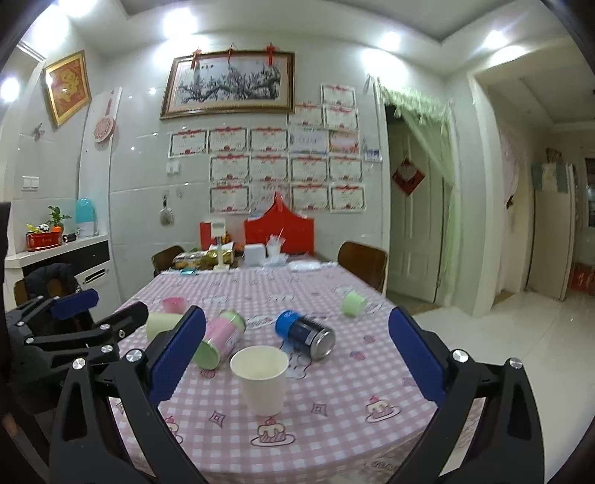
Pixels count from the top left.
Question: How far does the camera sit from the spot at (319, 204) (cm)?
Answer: 159 cm.

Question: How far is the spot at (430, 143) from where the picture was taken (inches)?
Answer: 66 in.

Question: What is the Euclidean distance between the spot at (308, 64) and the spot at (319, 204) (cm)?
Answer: 116 cm.

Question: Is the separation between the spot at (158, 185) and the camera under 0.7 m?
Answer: No.

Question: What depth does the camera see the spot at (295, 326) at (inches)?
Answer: 16 in.

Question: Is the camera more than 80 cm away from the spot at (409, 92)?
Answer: Yes.

